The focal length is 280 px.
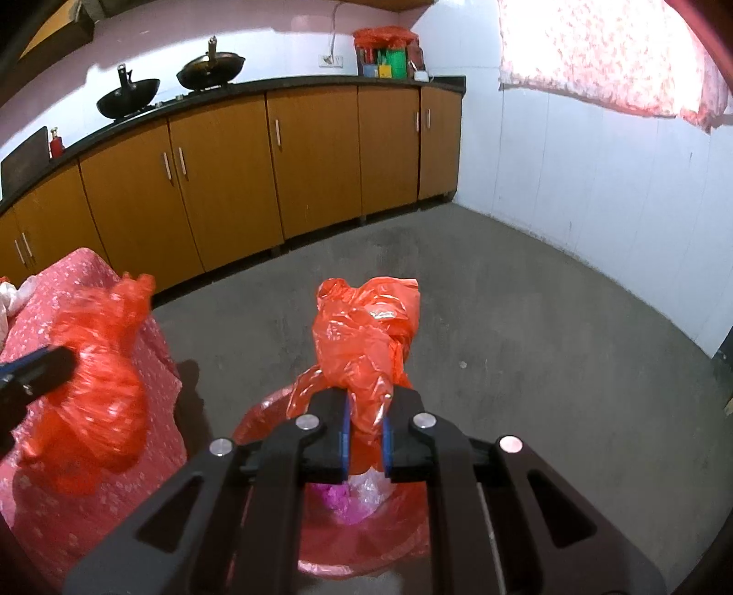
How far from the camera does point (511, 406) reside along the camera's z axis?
61.4 cm

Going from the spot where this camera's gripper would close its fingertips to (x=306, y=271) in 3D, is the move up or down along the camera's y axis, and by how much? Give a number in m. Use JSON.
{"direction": "up", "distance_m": 0.152}

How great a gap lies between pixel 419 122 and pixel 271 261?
1.05m

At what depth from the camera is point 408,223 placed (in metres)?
1.49

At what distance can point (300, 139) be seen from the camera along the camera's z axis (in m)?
1.00

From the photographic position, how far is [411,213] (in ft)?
5.26

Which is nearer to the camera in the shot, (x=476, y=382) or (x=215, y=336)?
(x=476, y=382)

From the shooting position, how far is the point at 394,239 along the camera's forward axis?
133.9cm

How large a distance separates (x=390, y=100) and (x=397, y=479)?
145.1 cm

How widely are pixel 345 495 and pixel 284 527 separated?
488 mm

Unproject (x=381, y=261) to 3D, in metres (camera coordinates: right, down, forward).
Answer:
(0.069, -0.163, 1.191)

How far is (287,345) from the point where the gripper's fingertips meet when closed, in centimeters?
74.3

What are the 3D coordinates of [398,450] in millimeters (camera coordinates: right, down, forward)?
(10, 44, 73)

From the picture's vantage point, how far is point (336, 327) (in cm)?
12.0

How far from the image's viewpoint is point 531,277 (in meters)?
1.06

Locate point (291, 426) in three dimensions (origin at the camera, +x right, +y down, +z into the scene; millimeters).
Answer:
(-22, 38, 77)

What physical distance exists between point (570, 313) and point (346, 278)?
899 mm

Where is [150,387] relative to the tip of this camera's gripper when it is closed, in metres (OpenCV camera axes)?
(-0.430, 0.141, 0.292)

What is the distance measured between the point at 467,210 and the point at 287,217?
114.0 centimetres

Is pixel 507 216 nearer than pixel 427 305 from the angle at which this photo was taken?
No

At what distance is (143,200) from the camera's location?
2.438 ft

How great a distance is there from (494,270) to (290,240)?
0.99 metres

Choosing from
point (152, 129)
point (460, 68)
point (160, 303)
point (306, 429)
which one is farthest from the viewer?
point (460, 68)

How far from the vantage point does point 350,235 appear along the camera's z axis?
138.3 cm

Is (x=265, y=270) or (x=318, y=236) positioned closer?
(x=265, y=270)

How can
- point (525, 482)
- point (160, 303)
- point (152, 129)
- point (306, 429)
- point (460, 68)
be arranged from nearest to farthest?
point (525, 482) < point (306, 429) < point (152, 129) < point (160, 303) < point (460, 68)

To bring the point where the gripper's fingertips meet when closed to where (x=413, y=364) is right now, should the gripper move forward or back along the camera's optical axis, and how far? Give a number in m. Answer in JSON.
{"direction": "forward", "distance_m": 0.626}
